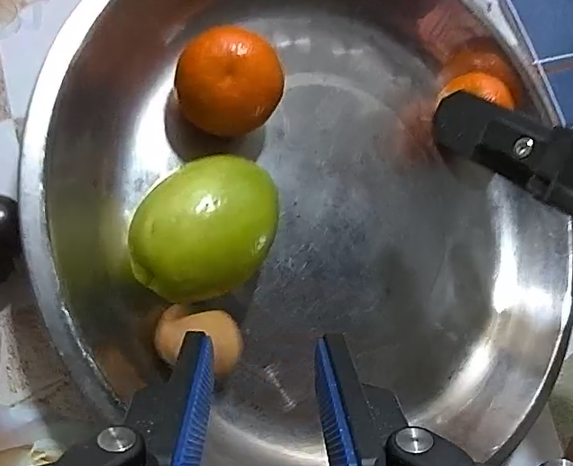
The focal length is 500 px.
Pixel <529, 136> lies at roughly 11.5 cm from the camera.
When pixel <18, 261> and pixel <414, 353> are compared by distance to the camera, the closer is pixel <18, 261>.
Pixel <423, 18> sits 21.6 cm from the camera.
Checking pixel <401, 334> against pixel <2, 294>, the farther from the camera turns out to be pixel <401, 334>.
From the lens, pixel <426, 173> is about 21.9 cm away.
